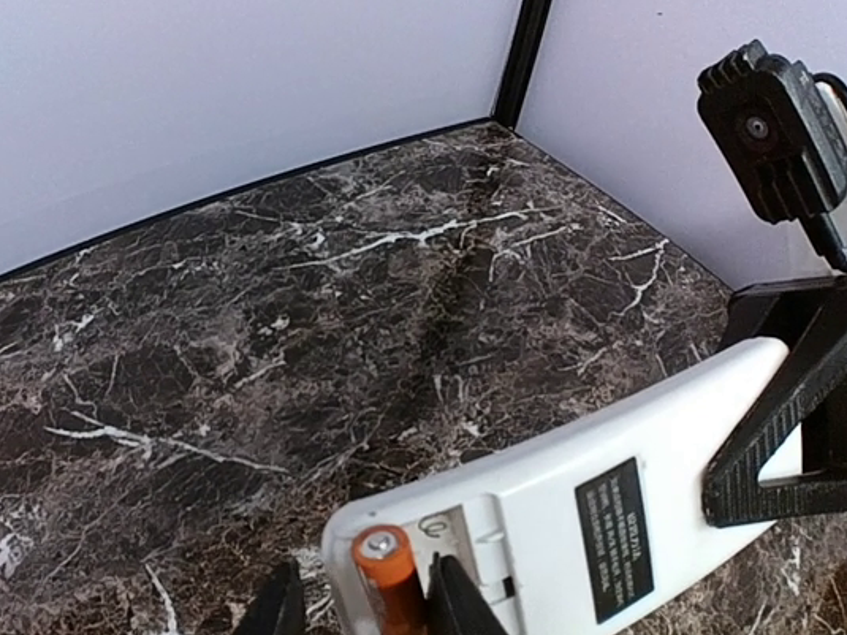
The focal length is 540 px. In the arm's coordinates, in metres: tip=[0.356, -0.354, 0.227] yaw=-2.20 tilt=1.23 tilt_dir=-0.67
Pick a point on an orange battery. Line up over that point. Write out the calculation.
Orange battery: at (383, 551)
Where the gripper would land: (367, 581)
Error right in the picture ≈ 0.001 m
Error up in the picture ≈ 0.002 m
Picture right, in the arm's axes = (cos(yaw), sin(yaw)) = (cos(-2.20), sin(-2.20)) = (-0.589, -0.808)
Picture up, in the arm's axes = (-sin(yaw), cos(yaw)) = (0.808, -0.589)
Move = error right × picture right + error up × picture up = 0.001 × (-0.589, -0.808) + 0.002 × (0.808, -0.589) = (0.001, -0.002) m
Goal = tip + move = (0.356, -0.354) + (0.001, -0.002) = (0.357, -0.356) m
Distance to move = √(0.001² + (-0.002)²) = 0.002 m
Lined up before moving (within 0.02 m)? 0.002 < 0.02, so yes
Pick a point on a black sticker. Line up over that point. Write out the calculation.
Black sticker: at (611, 513)
Where the gripper would land: (367, 581)
Error right in the picture ≈ 0.052 m
Error up in the picture ≈ 0.010 m
Picture right, in the arm's axes = (cos(yaw), sin(yaw)) = (cos(-2.20), sin(-2.20)) = (-0.589, -0.808)
Picture up, in the arm's axes = (-sin(yaw), cos(yaw)) = (0.808, -0.589)
Move = error right × picture right + error up × picture up = 0.052 × (-0.589, -0.808) + 0.010 × (0.808, -0.589) = (-0.023, -0.048) m
Goal = tip + move = (0.356, -0.354) + (-0.023, -0.048) = (0.333, -0.402) m
Distance to move = √((-0.023)² + (-0.048)²) = 0.053 m
Lined up before moving (within 0.02 m)? 0.053 ≥ 0.02, so no
